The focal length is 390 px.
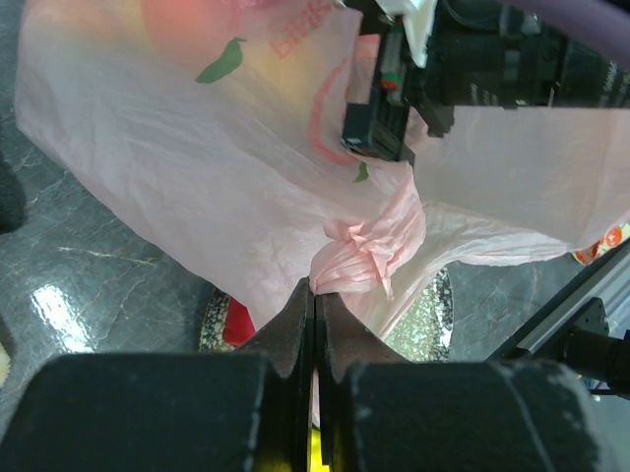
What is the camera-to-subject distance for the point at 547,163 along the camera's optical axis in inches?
10.83

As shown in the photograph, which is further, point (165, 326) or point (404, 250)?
point (165, 326)

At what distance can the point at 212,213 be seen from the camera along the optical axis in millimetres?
265

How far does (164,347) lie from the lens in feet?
1.013

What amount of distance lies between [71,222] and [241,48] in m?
0.174

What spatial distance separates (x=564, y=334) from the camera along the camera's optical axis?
55.0 cm

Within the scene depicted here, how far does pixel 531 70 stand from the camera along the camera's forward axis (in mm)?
179

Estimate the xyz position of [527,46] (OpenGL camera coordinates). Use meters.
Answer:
(0.095, 0.088, -0.176)

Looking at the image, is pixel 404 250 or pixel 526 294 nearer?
pixel 404 250

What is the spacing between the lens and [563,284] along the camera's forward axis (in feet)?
1.849

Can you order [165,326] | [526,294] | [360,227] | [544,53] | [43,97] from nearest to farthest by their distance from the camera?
1. [360,227]
2. [544,53]
3. [43,97]
4. [165,326]
5. [526,294]

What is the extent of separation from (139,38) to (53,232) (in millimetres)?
148

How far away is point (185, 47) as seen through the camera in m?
0.264

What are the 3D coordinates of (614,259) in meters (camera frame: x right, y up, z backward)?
(0.493, -0.037, -0.638)

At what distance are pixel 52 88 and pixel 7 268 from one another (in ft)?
0.415

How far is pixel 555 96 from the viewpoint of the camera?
182 millimetres

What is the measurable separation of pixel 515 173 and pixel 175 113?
0.249 m

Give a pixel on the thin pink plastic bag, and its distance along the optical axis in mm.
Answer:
(197, 177), 267 mm
